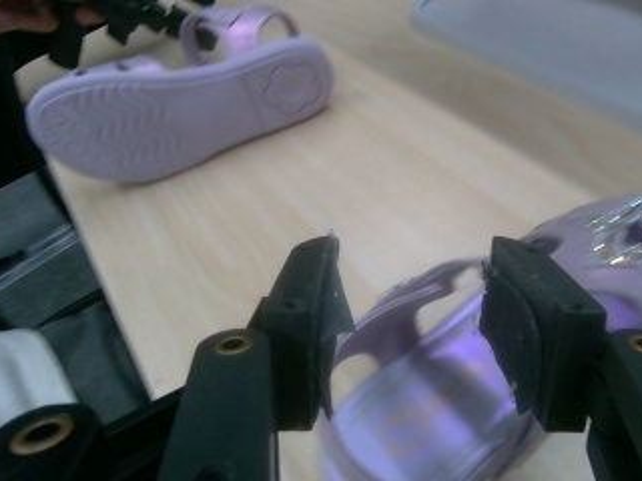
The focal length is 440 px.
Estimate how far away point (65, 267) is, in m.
1.106
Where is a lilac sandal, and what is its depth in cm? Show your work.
Location: (133, 121)
Opposite edges: (46, 151), (310, 40)
Size in the image = sqrt((310 - 46)**2 + (151 - 40)**2) = 286 px
Actual size ~ 16.7 cm
Distance = focal length * actual size / size in the image = 440 * 16.7 / 286 = 25.7 cm
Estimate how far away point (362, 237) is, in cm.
23.0
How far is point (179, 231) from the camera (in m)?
0.257
